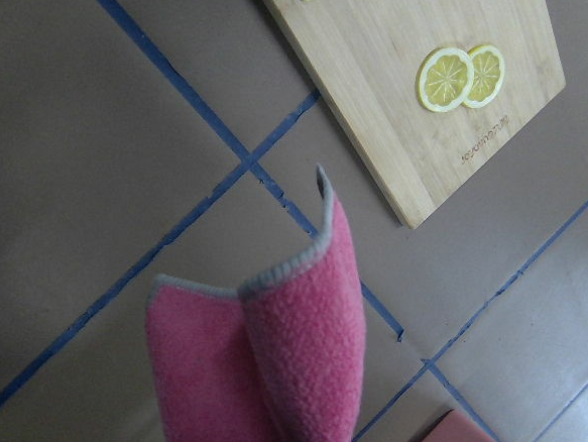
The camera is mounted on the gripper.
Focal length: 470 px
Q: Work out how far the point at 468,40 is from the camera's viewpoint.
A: Estimated at 44.1cm.
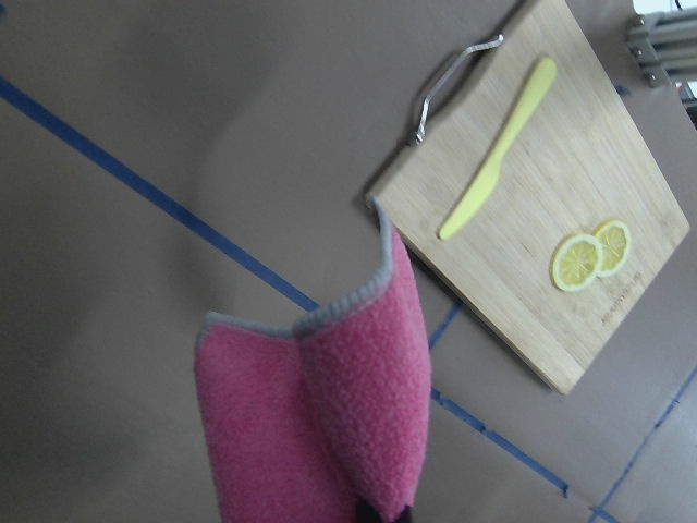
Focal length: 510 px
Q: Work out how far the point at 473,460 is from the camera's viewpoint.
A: Estimated at 52.8cm.
